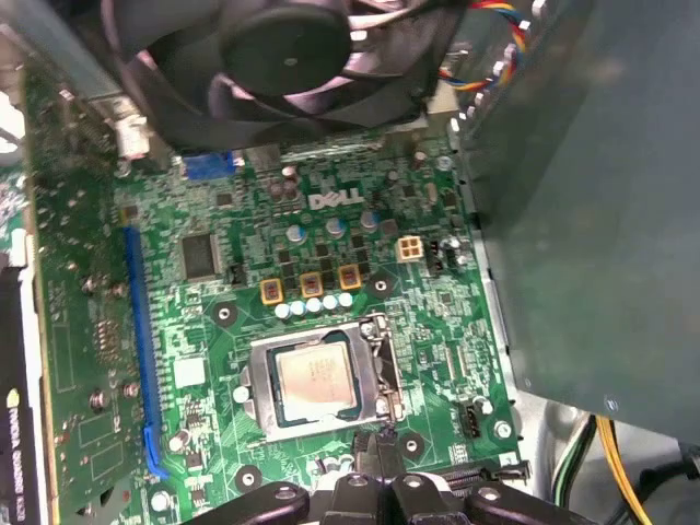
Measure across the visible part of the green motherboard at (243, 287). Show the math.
Real span ≈ 17.9 cm
Edge pixels: (41, 303), (478, 269)
Span in the image = √((478 - 41)² + (303 - 269)²) = 438 px
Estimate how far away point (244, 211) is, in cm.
21.2
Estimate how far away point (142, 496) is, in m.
0.190
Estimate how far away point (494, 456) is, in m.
0.200
